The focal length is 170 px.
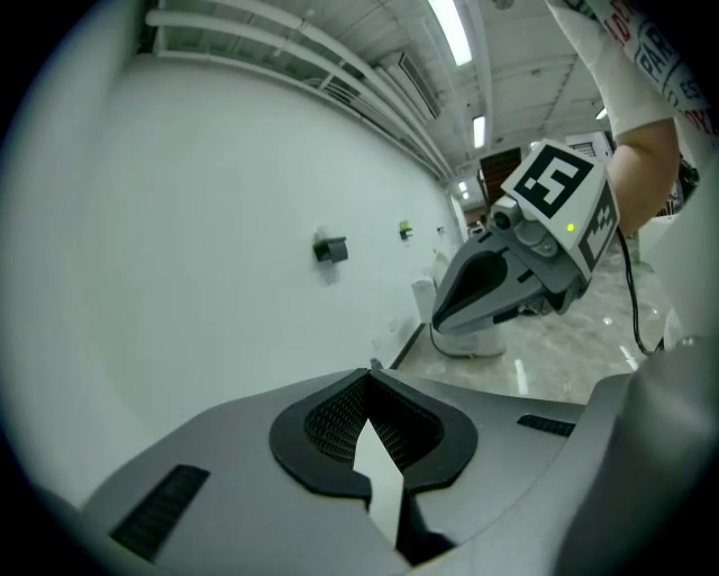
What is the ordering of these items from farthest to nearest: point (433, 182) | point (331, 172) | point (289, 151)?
point (433, 182) > point (331, 172) > point (289, 151)

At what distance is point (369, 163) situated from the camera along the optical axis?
4.967 ft

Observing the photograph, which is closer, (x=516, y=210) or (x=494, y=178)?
(x=516, y=210)

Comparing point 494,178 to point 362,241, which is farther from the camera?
point 494,178

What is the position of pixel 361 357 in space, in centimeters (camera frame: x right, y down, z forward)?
(-1.8, 46.7, 106.3)

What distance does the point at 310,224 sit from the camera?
91.4 centimetres

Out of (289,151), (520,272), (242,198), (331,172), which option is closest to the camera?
(520,272)

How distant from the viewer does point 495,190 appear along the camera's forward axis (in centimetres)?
415.3

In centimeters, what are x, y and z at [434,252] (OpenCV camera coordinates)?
(115.5, -55.0, 265.5)

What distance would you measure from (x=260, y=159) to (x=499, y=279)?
3.598 feet

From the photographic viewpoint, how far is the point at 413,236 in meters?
2.070

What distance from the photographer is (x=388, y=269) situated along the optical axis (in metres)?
1.469

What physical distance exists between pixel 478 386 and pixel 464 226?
20.984ft

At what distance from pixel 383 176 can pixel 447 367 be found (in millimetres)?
1987

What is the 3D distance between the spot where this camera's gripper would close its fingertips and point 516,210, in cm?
17.2

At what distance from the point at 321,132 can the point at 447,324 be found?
160.6 centimetres

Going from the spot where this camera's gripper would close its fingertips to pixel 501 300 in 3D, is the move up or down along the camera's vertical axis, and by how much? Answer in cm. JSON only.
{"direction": "up", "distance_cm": 4.1}

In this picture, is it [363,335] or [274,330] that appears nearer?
[274,330]

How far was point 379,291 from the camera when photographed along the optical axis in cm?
132.2

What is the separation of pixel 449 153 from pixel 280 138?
4.506 meters

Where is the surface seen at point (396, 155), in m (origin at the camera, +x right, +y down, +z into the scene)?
(0.481, -1.959, 2.171)

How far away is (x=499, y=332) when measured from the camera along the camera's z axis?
3.443 ft

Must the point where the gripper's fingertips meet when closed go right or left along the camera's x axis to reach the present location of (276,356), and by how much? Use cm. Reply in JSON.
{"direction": "left", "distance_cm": 39.4}

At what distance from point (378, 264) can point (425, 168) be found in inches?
146.28

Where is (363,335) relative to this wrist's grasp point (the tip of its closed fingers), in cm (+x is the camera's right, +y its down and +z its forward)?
(-1.1, 28.2, 100.4)

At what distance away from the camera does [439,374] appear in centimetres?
110.7

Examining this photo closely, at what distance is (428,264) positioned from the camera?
2.320m
